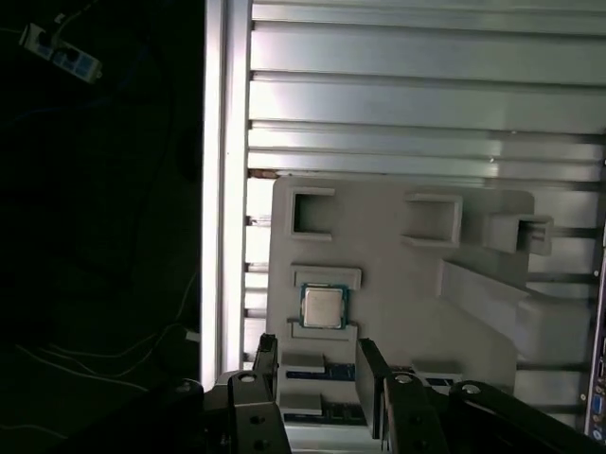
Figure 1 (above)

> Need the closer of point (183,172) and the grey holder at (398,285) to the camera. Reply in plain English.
The grey holder at (398,285) is closer.
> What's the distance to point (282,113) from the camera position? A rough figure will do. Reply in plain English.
It's about 31 centimeters away.
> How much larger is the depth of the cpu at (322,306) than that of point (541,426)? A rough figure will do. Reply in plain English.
Around 22 centimeters, I think.
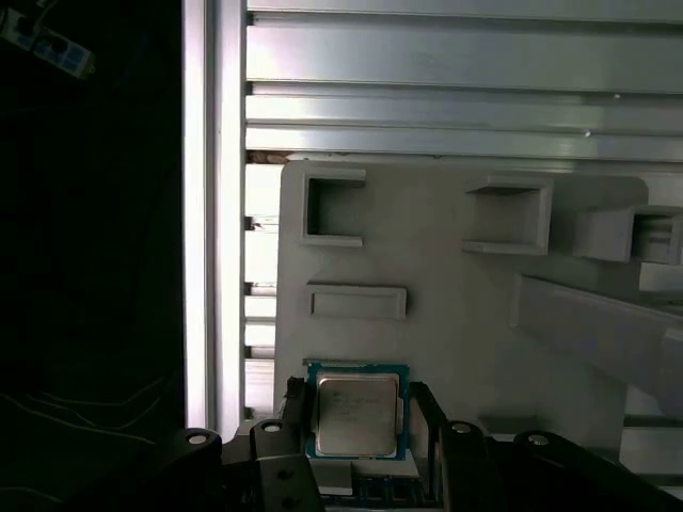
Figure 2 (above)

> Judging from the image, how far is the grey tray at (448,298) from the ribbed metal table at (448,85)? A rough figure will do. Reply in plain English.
Looks like 13 centimeters.
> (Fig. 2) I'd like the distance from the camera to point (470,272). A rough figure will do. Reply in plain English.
I'd estimate 25 centimeters.
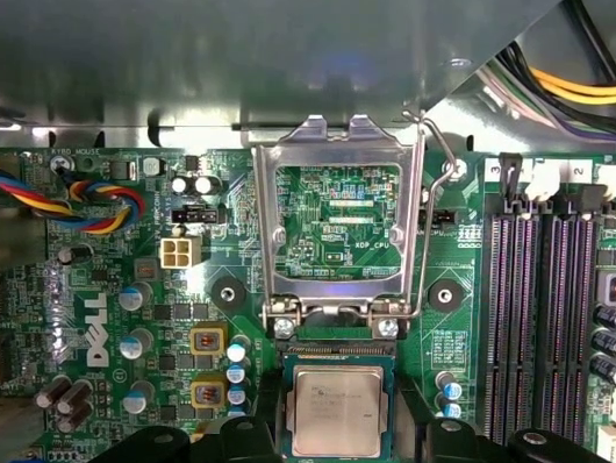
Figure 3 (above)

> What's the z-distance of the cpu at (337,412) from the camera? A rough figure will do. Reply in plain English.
That's 15 centimeters.
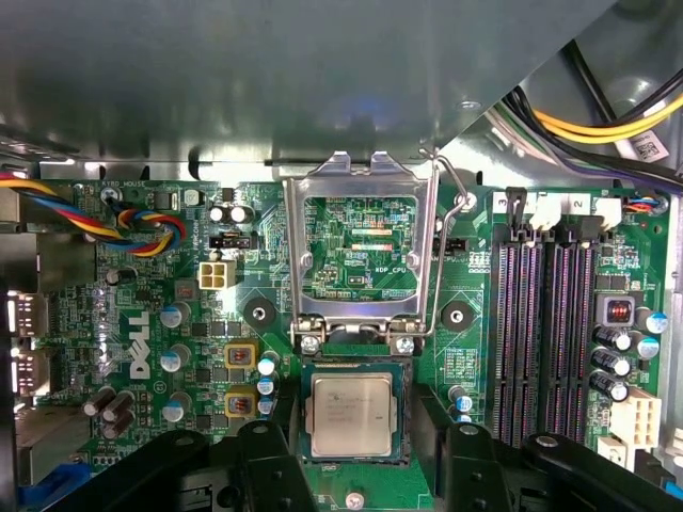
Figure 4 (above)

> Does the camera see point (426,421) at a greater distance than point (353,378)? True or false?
false
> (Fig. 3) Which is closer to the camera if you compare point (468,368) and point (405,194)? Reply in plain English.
Point (405,194), it seems.
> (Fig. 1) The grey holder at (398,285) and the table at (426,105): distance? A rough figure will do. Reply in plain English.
Roughly 15 centimeters in a straight line.
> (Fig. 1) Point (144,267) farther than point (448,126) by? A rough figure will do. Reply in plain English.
Roughly 86 centimeters farther from the camera.
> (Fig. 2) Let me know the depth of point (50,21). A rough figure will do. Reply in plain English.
104 centimeters from the camera.
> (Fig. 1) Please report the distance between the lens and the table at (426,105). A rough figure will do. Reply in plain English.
About 31 centimeters from the camera.
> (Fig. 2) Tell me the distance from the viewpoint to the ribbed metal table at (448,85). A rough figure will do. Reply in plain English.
Close to 25 centimeters.
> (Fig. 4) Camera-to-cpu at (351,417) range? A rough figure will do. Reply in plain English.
Approximately 16 centimeters.
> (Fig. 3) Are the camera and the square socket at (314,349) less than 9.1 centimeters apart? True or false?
false
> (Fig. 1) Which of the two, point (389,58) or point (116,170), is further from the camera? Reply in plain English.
It would be point (116,170).
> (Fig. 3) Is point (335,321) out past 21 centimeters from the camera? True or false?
false
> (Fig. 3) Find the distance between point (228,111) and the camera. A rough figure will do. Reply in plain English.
14 centimeters or so.
